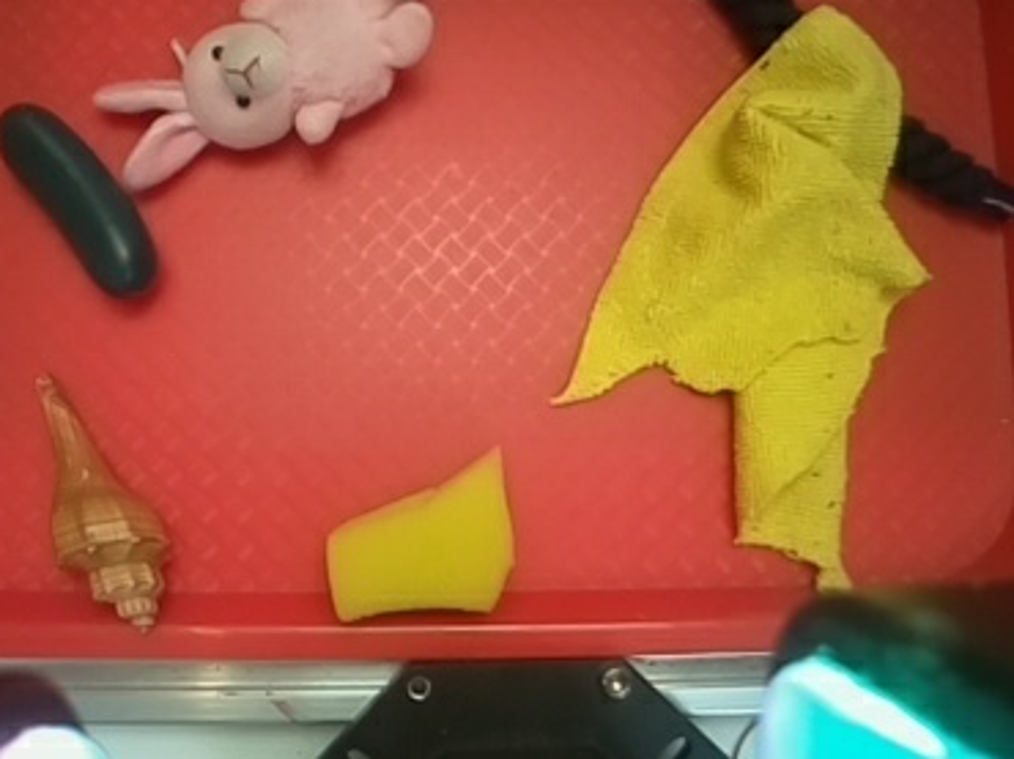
Sanity check: how long is the pickle really?
[A] 7.0 cm
[B] 14.3 cm
A
Teleop here, how wide is the pickle so I can set the jaws, in cm?
2.3 cm
If you measured straight from the pickle at column 72, row 201 to the plush toy at column 269, row 69 with a ruler, what would you get?
[A] 7.1 cm
[B] 14.6 cm
[C] 3.5 cm
[D] 29.9 cm
A
